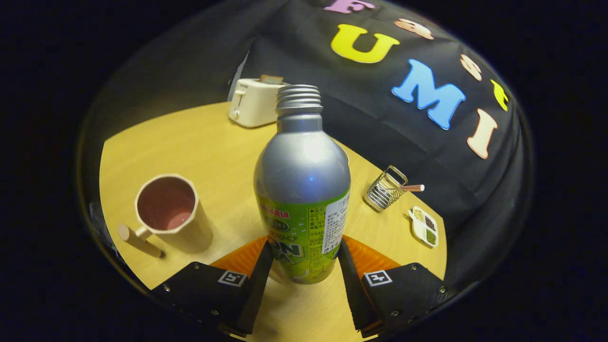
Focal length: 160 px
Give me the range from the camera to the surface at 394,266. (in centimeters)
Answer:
7.8 centimetres or so.
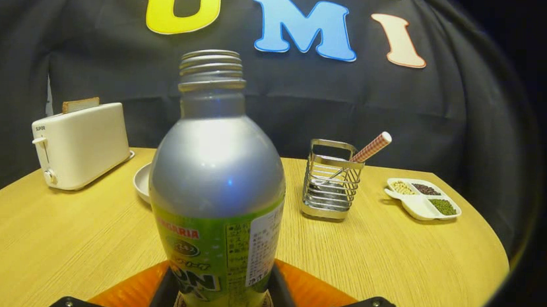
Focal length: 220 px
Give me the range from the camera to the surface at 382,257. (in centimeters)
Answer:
19.7 centimetres or so.
